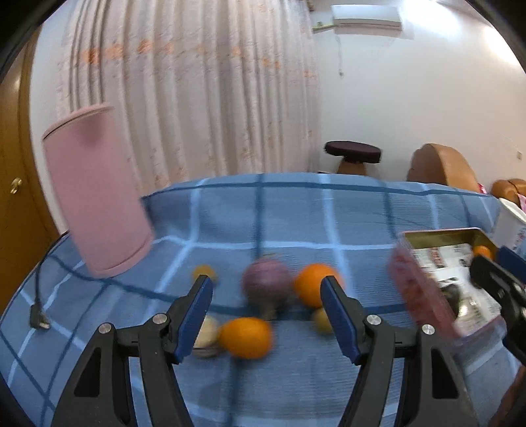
Question: Suppose the purple fruit seen at <267, 279> and the tall pink kettle switched positions. On which side of the purple fruit seen at <267, 279> would the tall pink kettle then be, right or left?
Answer: Right

Question: If someone meant to list the purple fruit seen at <267, 279> and the tall pink kettle from left to right but mistakenly went right to left, which would they name first, the purple fruit seen at <267, 279> or the tall pink kettle?
Answer: The purple fruit

Question: If this image loads line by line from the top down, which of the purple fruit seen at <267, 279> or the tall pink kettle appears on screen first?
Answer: The tall pink kettle

